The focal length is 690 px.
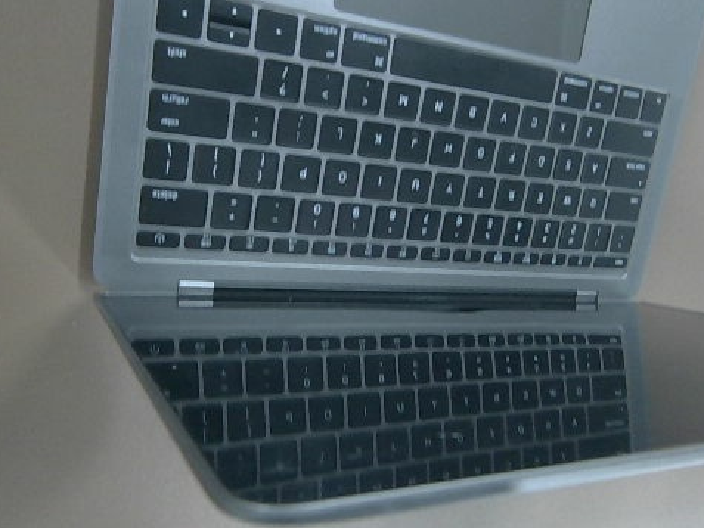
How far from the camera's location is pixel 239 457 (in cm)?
15.7

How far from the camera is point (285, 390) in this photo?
7.96 inches

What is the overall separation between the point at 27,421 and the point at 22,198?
94 millimetres

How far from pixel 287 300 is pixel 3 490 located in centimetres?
14.2

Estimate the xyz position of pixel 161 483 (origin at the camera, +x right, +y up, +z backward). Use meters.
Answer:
(-0.088, -0.101, -0.323)

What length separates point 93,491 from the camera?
311 millimetres

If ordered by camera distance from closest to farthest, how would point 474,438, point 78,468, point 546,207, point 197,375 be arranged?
point 474,438 → point 197,375 → point 78,468 → point 546,207

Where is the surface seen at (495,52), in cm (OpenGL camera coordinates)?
(6.8, 10.0, -32.1)

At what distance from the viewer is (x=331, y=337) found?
262 mm

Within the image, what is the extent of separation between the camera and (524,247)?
362 millimetres

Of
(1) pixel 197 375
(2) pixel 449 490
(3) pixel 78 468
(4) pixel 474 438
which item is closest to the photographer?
(2) pixel 449 490

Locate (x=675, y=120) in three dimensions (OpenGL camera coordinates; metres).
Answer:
(0.183, 0.082, -0.382)

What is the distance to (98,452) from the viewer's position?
306 mm

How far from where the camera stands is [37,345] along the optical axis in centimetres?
28.2

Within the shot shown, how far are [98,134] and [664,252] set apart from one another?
332mm

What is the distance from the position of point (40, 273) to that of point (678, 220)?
35.5 cm

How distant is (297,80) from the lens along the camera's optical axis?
28.5cm

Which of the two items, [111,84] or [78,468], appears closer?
[111,84]

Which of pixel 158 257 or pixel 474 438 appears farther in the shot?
pixel 158 257

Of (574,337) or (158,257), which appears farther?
(574,337)

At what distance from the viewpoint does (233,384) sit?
0.660 feet

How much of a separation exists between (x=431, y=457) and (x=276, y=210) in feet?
0.508

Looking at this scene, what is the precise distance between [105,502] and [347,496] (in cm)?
20.9
